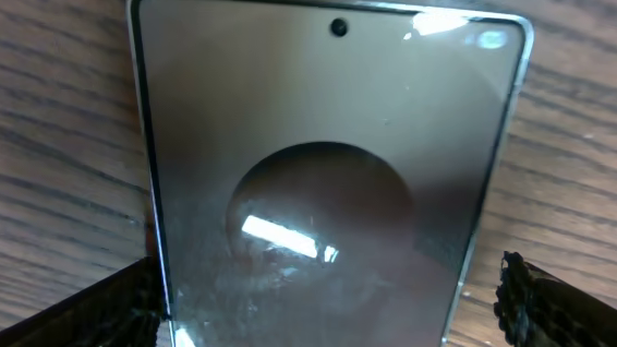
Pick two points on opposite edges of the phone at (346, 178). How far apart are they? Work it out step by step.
True size ≈ 8.9 cm
Endpoints: (149, 163), (485, 189)
Size in the image = √((485 - 149)² + (189 - 163)²) = 337 px
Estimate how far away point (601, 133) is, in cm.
9.7
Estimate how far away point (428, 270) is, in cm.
10.9
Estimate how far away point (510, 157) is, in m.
0.097
